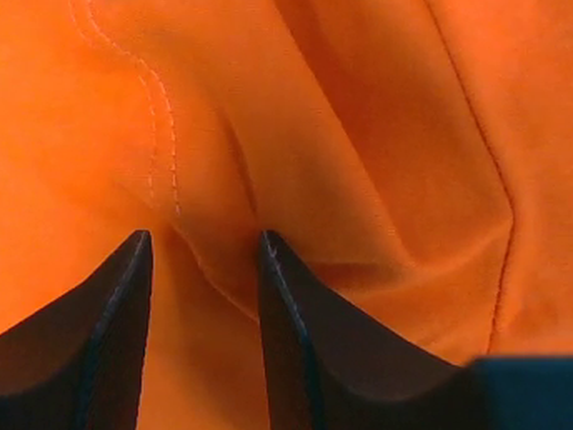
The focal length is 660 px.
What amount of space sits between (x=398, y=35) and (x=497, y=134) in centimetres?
2.9

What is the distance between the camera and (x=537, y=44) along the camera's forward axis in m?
0.143

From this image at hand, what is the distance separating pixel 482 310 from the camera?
15.0 centimetres

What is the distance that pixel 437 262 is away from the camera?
0.149 meters

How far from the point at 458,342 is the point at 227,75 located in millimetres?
78

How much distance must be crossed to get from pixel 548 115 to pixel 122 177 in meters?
0.100

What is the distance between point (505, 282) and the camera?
0.148m

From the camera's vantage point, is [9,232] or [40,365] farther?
[9,232]

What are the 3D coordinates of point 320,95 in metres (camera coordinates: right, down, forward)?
(0.007, -0.026, 0.144)

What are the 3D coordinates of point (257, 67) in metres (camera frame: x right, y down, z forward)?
(-0.007, -0.033, 0.143)

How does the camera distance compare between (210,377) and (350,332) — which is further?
(210,377)

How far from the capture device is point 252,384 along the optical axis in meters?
0.165

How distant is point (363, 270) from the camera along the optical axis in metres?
0.151

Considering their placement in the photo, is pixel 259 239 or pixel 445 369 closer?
pixel 445 369

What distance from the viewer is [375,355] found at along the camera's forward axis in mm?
83

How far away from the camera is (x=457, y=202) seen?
14.7cm

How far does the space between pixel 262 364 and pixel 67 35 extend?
0.096m
